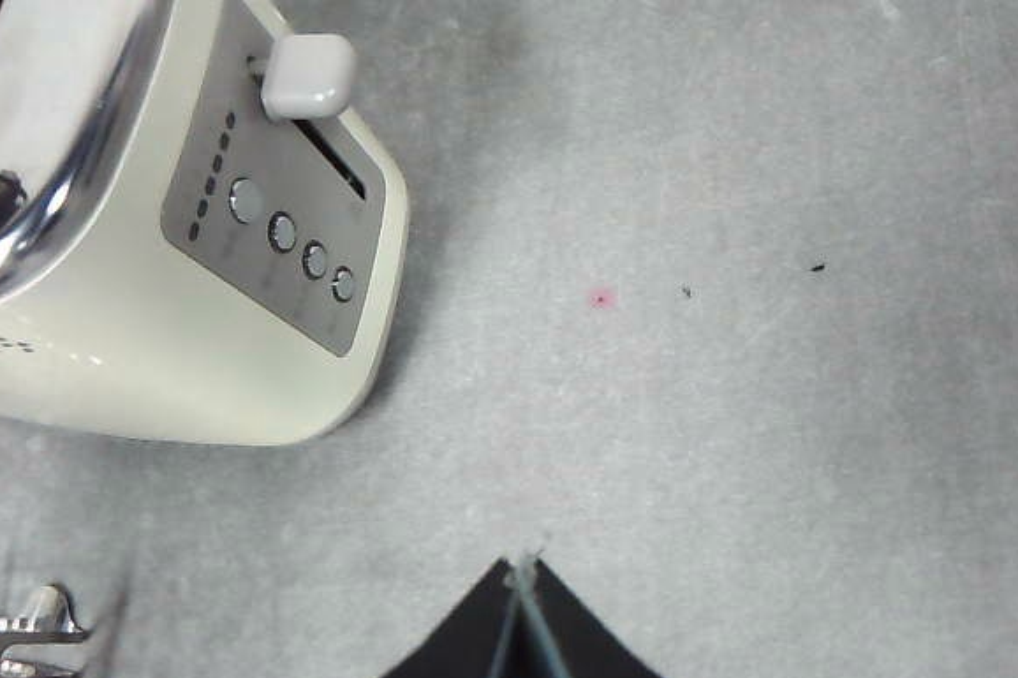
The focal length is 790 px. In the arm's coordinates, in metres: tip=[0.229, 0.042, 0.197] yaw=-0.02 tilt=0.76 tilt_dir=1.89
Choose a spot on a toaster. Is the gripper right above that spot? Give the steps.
Toaster: pixel (168, 335)
Spot straight below the gripper: (669, 643)
Offset right in the picture ≈ -0.131 m
Offset up in the picture ≈ 0.083 m
Picture right, in the arm's axes = (cos(yaw), sin(yaw)) = (cos(-0.02), sin(-0.02)) = (1.000, -0.020)
Picture up, in the arm's axes = (-sin(yaw), cos(yaw)) = (0.020, 1.000)
Move = offset right × picture right + offset up × picture up = -0.131 × (1.000, -0.020) + 0.083 × (0.020, 1.000) = (-0.129, 0.086) m
Goal = tip + move = (0.229, 0.042) + (-0.129, 0.086) = (0.100, 0.128) m
Length of the move = √((-0.129)² + 0.086²) = 0.155 m
Lined up (within 0.02 m)? 0.155 ≥ 0.02, so no
